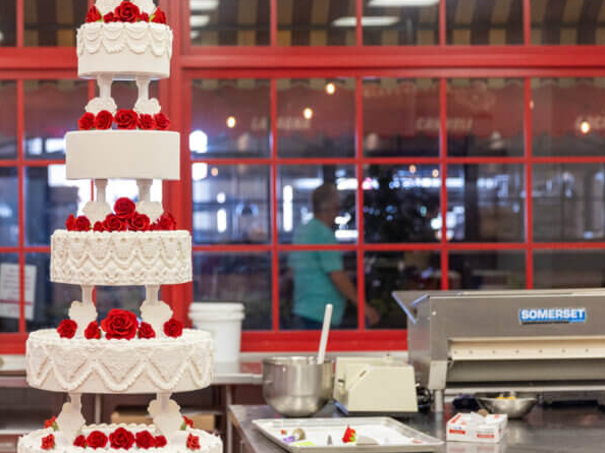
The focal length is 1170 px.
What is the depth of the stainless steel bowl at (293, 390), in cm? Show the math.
Edges: (262, 386), (332, 386)
Actual size ≈ 23.8 cm
Size in the image = 332 - 262 = 70 px
Depth = focal length * actual size / size in the image = 1170 * 23.8 / 70 = 397.8 cm
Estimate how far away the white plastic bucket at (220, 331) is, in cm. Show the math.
Edges: (219, 302), (220, 364)
Actual size ≈ 29.8 cm
Size in the image = sqrt((220 - 219)^2 + (364 - 302)^2) = 62 px
Depth = focal length * actual size / size in the image = 1170 * 29.8 / 62 = 562.4 cm
